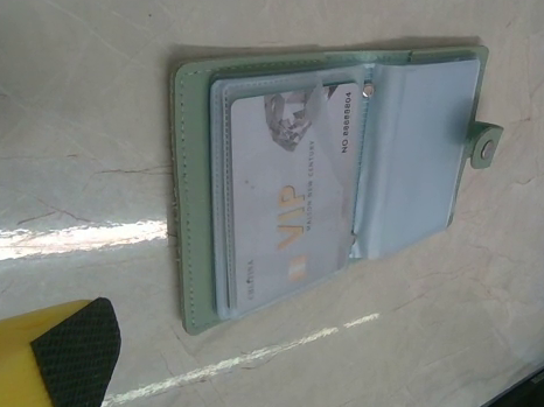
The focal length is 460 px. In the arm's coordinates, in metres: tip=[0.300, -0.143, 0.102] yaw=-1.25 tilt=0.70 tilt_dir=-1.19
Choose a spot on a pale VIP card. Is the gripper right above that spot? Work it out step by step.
Pale VIP card: pixel (280, 220)
Spot straight below the gripper: (181, 184)
Error right in the picture ≈ 0.033 m
Error up in the picture ≈ -0.025 m
Picture right, in the arm's axes = (cos(yaw), sin(yaw)) = (cos(-1.25), sin(-1.25)) = (0.315, -0.949)
Picture up, in the arm's axes = (-sin(yaw), cos(yaw)) = (0.949, 0.315)
Move = error right × picture right + error up × picture up = 0.033 × (0.315, -0.949) + (-0.025) × (0.949, 0.315) = (-0.013, -0.039) m
New position = tip + move = (0.300, -0.143) + (-0.013, -0.039) = (0.287, -0.182) m
Distance to move = √((-0.013)² + (-0.039)²) = 0.041 m
Lined up (within 0.02 m)? 0.041 ≥ 0.02, so no
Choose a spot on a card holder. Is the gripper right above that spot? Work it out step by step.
Card holder: pixel (419, 158)
Spot straight below the gripper: (181, 184)
Error right in the picture ≈ 0.109 m
Error up in the picture ≈ -0.020 m (measured parallel to the ground, though from here the point appears above the landing spot)
Picture right, in the arm's axes = (cos(yaw), sin(yaw)) = (cos(-1.25), sin(-1.25)) = (0.315, -0.949)
Picture up, in the arm's axes = (-sin(yaw), cos(yaw)) = (0.949, 0.315)
Move = error right × picture right + error up × picture up = 0.109 × (0.315, -0.949) + (-0.020) × (0.949, 0.315) = (0.015, -0.110) m
New position = tip + move = (0.300, -0.143) + (0.015, -0.110) = (0.315, -0.253) m
Distance to move = √(0.015² + (-0.110)²) = 0.111 m
Lined up (within 0.02 m)? 0.111 ≥ 0.02, so no
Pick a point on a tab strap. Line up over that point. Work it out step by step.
Tab strap: pixel (486, 145)
Spot straight below the gripper: (181, 184)
Error right in the picture ≈ 0.138 m
Error up in the picture ≈ -0.016 m (measured parallel to the ground, though from here the point appears above the landing spot)
Picture right, in the arm's axes = (cos(yaw), sin(yaw)) = (cos(-1.25), sin(-1.25)) = (0.315, -0.949)
Picture up, in the arm's axes = (-sin(yaw), cos(yaw)) = (0.949, 0.315)
Move = error right × picture right + error up × picture up = 0.138 × (0.315, -0.949) + (-0.016) × (0.949, 0.315) = (0.028, -0.136) m
New position = tip + move = (0.300, -0.143) + (0.028, -0.136) = (0.328, -0.279) m
Distance to move = √(0.028² + (-0.136)²) = 0.139 m
Lined up before moving (within 0.02 m)? 0.139 ≥ 0.02, so no
